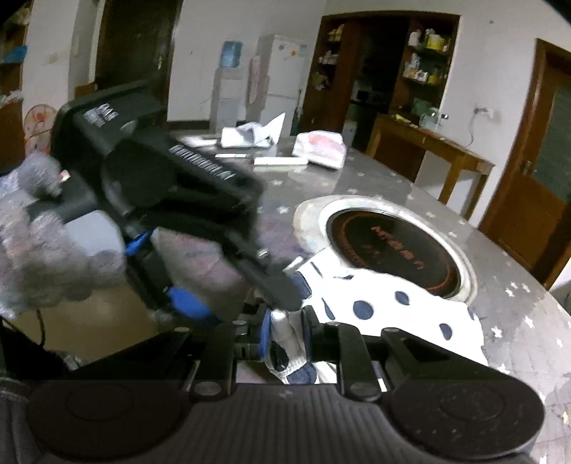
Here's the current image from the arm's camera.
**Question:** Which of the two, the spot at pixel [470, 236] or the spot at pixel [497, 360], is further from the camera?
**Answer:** The spot at pixel [470, 236].

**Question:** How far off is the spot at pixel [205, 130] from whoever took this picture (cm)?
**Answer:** ~330.3 cm.

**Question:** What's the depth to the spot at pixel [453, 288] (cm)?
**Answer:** ~34.6 cm.

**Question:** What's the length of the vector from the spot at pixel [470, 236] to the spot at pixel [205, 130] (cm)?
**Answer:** ~358.4 cm.

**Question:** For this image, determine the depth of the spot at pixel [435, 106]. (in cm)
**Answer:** ~198.1 cm.

